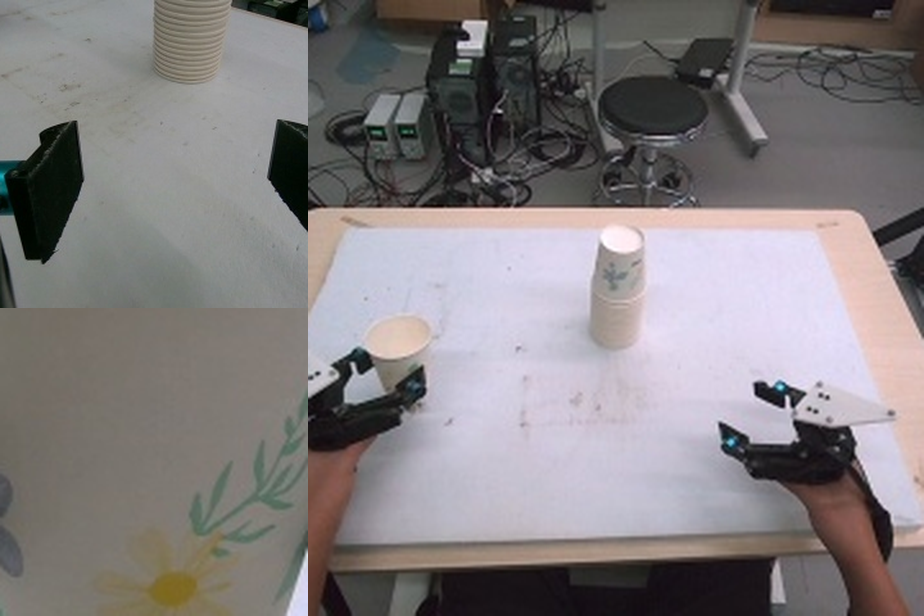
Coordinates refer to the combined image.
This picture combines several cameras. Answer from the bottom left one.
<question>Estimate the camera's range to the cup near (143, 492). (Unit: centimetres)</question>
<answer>About 6.9 centimetres from the camera.</answer>
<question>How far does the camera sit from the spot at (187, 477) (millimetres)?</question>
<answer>Estimated at 69 millimetres.</answer>
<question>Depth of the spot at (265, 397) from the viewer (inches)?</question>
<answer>That's 2.6 inches.</answer>
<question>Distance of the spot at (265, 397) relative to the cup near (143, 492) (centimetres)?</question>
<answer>Close to 1.8 centimetres.</answer>
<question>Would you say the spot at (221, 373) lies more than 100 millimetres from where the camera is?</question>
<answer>no</answer>
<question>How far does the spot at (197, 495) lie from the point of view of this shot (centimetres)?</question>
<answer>Approximately 7.0 centimetres.</answer>
